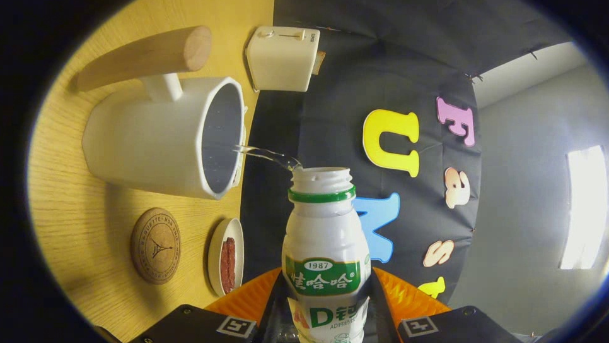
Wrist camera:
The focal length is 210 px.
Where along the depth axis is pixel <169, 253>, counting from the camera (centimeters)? I'd estimate 18.2 cm.
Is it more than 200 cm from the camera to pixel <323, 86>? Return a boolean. false
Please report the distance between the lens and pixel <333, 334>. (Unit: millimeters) I'd say 99 mm.
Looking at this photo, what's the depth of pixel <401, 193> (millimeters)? Estimated at 854 mm.
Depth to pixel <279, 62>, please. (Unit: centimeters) It's roughly 43.7 cm from the lens.
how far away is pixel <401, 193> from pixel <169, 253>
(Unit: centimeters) It's about 89.6 cm.
